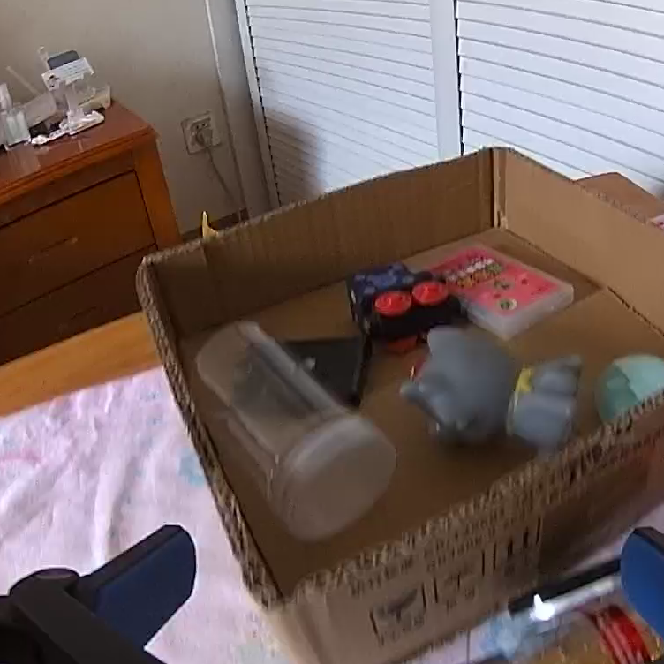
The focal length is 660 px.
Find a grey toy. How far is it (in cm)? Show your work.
Location: (471, 387)
Edges: (415, 378), (575, 404)
Size in pixels = √((575 − 415)² + (404 − 378)²) = 162 px
True size ≈ 6.8 cm
Depth = focal length × true size ÷ size in pixels = 660 × 6.8 ÷ 162 = 27.7 cm
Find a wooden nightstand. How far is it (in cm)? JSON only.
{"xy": [35, 255], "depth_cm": 96.1}
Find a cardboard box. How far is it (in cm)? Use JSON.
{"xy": [462, 531], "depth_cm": 20.1}
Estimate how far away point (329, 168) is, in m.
1.264
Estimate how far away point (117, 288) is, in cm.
110.1
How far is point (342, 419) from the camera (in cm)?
24.8
